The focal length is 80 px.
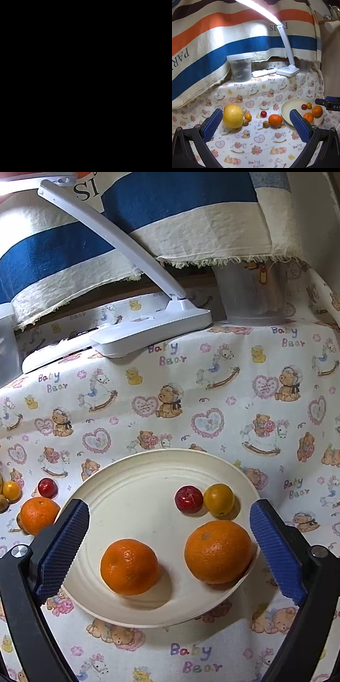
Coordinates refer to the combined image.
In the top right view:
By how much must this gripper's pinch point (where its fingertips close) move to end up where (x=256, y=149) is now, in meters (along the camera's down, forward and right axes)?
(0.150, 0.043, 0.002)

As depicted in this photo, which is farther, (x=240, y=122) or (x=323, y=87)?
(x=323, y=87)

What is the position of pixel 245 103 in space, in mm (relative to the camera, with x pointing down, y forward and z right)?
(80, 313, -43)

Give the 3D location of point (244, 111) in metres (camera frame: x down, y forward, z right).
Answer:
(0.113, 0.315, -0.048)

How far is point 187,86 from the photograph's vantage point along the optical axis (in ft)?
0.649

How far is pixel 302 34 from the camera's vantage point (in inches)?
10.11

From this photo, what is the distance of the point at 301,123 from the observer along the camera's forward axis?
71 mm

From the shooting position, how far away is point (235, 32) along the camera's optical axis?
284 mm

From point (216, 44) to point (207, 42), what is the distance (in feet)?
0.100

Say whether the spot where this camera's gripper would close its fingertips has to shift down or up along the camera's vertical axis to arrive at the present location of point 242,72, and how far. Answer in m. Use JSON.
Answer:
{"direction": "up", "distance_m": 0.083}

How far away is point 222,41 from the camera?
24.0 cm

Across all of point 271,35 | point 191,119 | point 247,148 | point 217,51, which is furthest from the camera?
point 271,35

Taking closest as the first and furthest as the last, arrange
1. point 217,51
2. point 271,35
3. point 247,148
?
1. point 247,148
2. point 217,51
3. point 271,35

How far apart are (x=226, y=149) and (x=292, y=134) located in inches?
8.64

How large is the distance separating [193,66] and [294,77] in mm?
412

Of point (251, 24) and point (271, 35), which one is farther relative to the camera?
point (271, 35)

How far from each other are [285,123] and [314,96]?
0.255m

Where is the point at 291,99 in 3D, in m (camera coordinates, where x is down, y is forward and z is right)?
(0.075, 0.360, 0.176)

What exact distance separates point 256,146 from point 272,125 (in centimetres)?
10.3

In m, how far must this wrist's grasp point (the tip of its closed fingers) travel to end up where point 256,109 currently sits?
0.207

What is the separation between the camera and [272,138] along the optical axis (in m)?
0.204

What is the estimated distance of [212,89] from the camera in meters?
0.265

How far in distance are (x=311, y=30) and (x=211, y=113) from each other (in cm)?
58.5

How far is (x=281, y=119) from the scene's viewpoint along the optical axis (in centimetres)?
24.6

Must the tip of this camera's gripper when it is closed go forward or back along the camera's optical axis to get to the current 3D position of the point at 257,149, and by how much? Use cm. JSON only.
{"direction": "forward", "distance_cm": 4.3}

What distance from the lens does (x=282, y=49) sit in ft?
1.194

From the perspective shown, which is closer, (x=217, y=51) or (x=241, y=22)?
(x=217, y=51)
